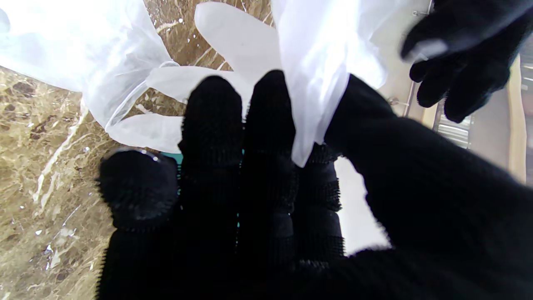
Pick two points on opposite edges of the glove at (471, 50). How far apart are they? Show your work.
True size ≈ 6.4 cm
Endpoints: (416, 24), (509, 69)
Size in pixels = √((509 − 416)² + (69 − 24)²) = 103 px
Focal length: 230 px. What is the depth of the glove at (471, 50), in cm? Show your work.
Distance from the camera = focal length × true size ÷ size in pixels = 230 × 6.4 ÷ 103 = 14.3 cm
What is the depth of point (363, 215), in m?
0.580
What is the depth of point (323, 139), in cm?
8.4
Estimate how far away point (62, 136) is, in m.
0.198
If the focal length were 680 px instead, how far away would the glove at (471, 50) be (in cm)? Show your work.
Distance from the camera = focal length × true size ÷ size in pixels = 680 × 6.4 ÷ 103 = 42.3 cm
